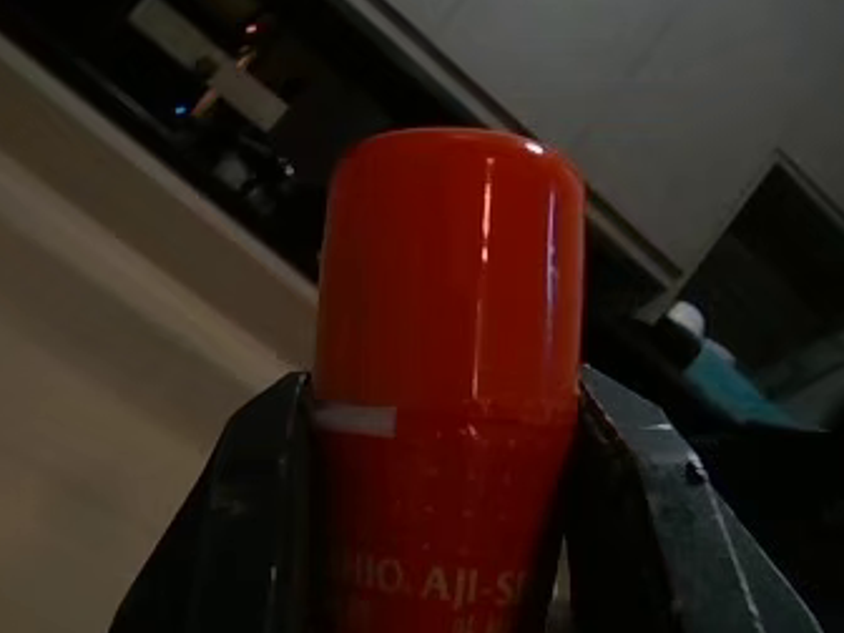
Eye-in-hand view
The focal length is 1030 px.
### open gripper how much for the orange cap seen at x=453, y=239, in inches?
1.0 inches

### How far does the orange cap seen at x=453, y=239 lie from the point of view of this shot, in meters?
0.092 meters

